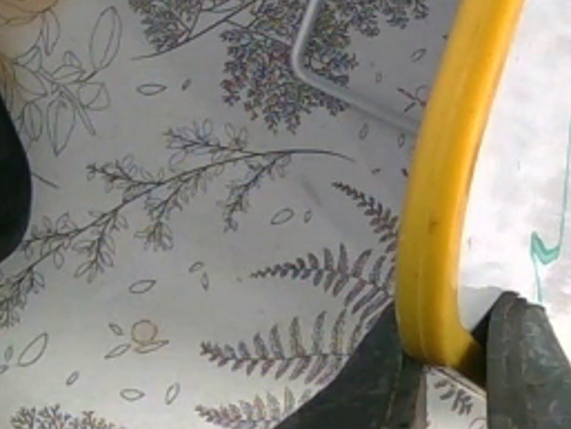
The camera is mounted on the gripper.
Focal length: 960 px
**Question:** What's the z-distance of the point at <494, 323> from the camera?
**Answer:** 12.7 centimeters

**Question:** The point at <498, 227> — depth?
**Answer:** 13.5 centimeters

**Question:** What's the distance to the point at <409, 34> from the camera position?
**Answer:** 35.4 centimeters

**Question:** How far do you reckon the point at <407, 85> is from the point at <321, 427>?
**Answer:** 27.2 centimeters

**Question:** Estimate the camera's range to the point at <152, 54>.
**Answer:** 31.9 centimeters

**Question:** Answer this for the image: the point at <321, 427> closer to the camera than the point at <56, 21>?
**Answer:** yes

